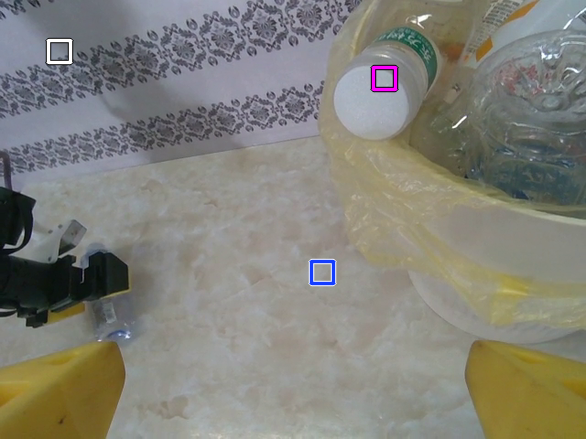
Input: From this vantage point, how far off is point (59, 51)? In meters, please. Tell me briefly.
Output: The scene depth at point (59, 51) is 0.506 m.
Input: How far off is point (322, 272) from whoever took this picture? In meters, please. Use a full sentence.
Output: The estimated depth of point (322, 272) from the camera is 0.489 m.
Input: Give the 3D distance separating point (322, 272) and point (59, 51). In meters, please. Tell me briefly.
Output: Going straight from point (322, 272) to point (59, 51) covers 0.484 m.
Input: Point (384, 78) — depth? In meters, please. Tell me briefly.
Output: The scene depth at point (384, 78) is 0.157 m.
